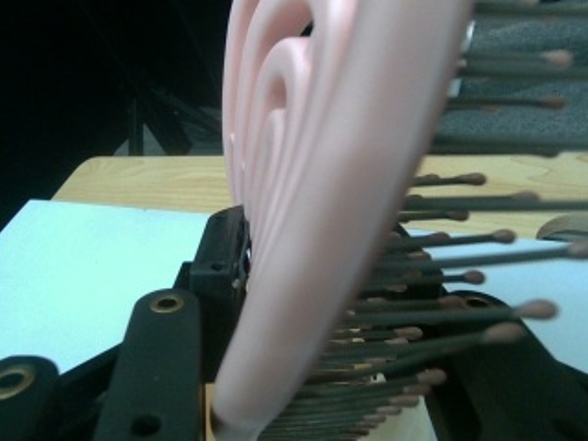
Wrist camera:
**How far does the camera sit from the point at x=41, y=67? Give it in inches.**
38.3 in or so.

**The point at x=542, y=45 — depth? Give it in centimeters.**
The point at x=542, y=45 sits about 134.7 cm away.

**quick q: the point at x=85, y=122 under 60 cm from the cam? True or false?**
false

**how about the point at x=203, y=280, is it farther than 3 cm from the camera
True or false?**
true

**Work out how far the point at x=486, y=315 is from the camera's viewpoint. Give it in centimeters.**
Depth: 7.1 cm.

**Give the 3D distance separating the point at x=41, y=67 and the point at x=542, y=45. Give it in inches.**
It's about 59.2 in.

